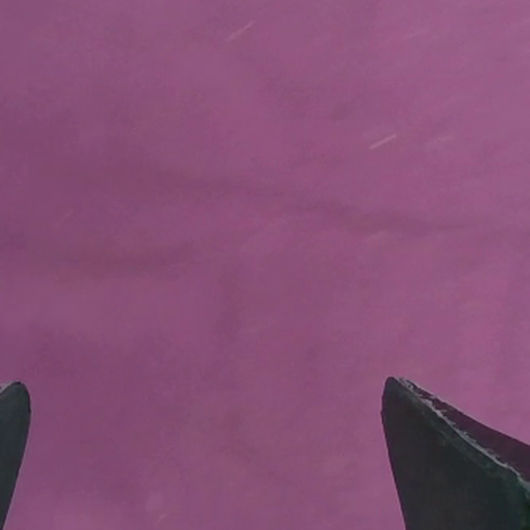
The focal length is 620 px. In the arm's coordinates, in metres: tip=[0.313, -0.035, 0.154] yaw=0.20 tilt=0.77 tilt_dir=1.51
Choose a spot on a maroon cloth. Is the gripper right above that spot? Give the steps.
Maroon cloth: at (232, 164)
Spot straight below the gripper: (148, 307)
Gap right in the image ≈ 0.039 m
Gap up in the image ≈ 0.063 m
Image right, in the arm's axes = (cos(yaw), sin(yaw)) = (cos(0.20), sin(0.20)) = (0.980, 0.199)
Image up, in the arm's axes = (-sin(yaw), cos(yaw)) = (-0.199, 0.980)
Move = gap right · image right + gap up · image up = 0.039 · (0.980, 0.199) + 0.063 · (-0.199, 0.980) = (0.026, 0.070) m
Goal = tip + move = (0.313, -0.035) + (0.026, 0.070) = (0.339, 0.035) m
Length of the move = √(0.026² + 0.070²) = 0.075 m
Lined up (within 0.02 m)? 0.075 ≥ 0.02, so no
